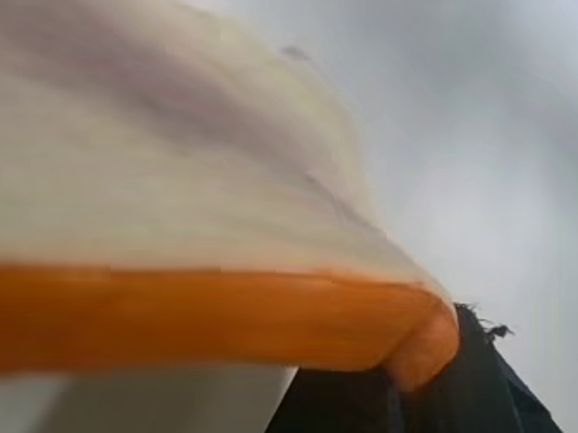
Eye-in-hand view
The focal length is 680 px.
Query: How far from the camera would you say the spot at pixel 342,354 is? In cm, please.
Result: 7.0 cm
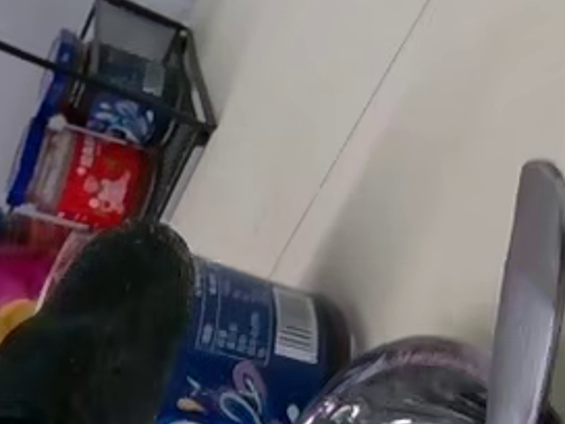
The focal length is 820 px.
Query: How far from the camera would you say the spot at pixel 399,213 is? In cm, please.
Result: 23.9 cm
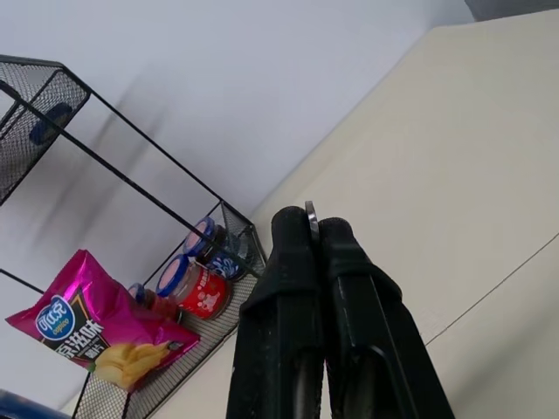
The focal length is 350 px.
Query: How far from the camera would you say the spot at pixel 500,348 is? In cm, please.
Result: 19.1 cm
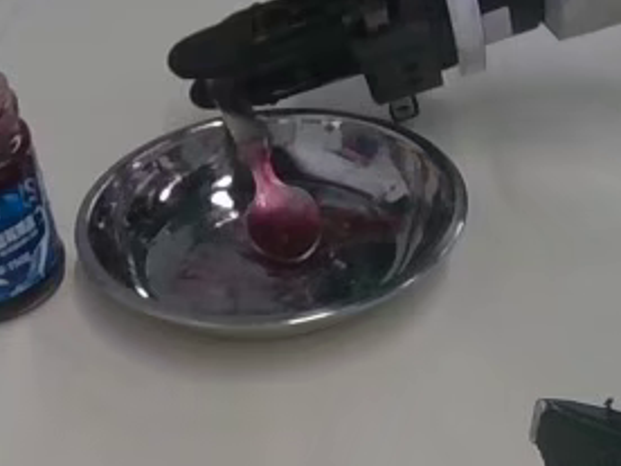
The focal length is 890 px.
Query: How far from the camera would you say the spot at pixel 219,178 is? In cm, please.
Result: 36.7 cm
